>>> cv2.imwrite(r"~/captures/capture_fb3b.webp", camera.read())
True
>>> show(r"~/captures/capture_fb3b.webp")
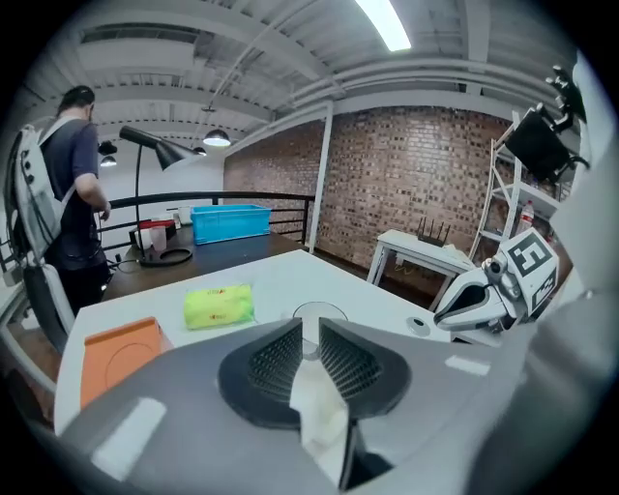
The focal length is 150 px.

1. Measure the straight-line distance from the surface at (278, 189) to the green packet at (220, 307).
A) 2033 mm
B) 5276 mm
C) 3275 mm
C
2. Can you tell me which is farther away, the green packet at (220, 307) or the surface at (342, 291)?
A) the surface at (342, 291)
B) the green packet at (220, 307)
A
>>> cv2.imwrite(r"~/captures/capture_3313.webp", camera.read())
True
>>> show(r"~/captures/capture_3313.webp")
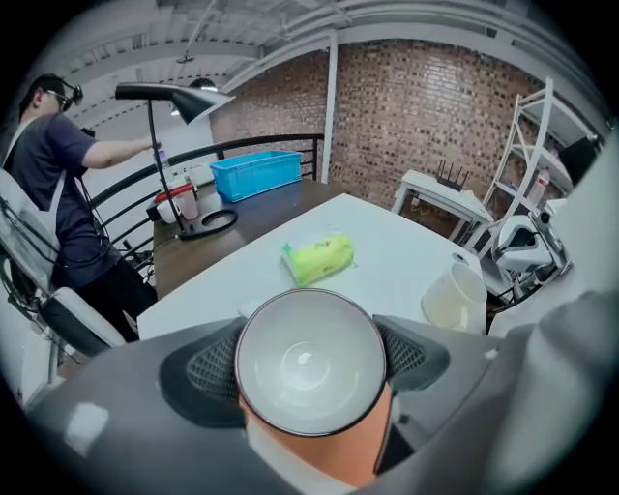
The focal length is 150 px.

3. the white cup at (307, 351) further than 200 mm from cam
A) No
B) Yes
A
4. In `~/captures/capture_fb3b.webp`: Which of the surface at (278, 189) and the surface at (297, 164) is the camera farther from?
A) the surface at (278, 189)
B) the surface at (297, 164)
A
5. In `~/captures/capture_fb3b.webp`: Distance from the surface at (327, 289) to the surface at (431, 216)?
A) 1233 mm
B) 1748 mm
B
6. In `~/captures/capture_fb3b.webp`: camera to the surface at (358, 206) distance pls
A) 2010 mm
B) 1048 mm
A
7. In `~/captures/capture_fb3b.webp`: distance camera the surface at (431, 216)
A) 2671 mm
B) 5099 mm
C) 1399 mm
C
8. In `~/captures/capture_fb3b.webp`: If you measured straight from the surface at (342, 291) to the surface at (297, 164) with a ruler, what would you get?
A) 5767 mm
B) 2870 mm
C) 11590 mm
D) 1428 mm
B
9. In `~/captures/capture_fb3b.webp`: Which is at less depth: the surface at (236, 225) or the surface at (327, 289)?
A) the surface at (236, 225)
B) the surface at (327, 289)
B
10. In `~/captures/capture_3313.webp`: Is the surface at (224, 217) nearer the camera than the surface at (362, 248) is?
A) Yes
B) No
B
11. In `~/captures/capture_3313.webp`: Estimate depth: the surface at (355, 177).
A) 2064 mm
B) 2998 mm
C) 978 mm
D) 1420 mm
A
